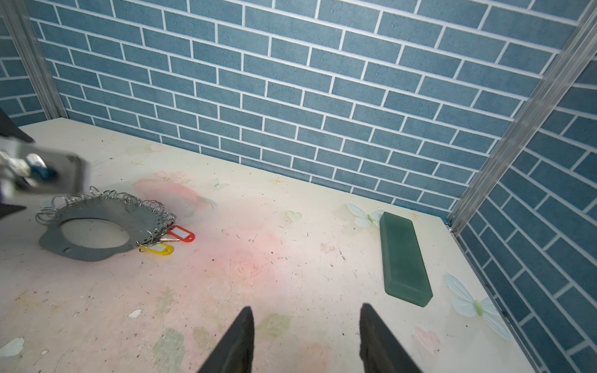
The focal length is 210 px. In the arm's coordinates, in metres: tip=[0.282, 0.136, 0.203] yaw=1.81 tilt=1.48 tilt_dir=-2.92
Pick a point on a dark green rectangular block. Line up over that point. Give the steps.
Dark green rectangular block: pixel (403, 258)
Where the gripper would land: below the image
Offset right in the image ≈ 0.222 m
Offset up in the image ≈ 0.217 m
Image right, in the arm's axes = (cos(yaw), sin(yaw)) = (cos(1.81), sin(1.81)) = (-0.237, 0.972)
Image up, in the arm's axes = (-sin(yaw), cos(yaw)) = (-0.972, -0.237)
Move = offset right × image right + offset up × image up = 0.222 × (-0.237, 0.972) + 0.217 × (-0.972, -0.237) = (-0.264, 0.164) m
Goal = tip + move = (0.282, 0.136) + (-0.264, 0.164) = (0.018, 0.300) m
Length of the move = √((-0.264)² + 0.164²) = 0.311 m
Lined up already (within 0.02 m)? 0.311 ≥ 0.02, so no
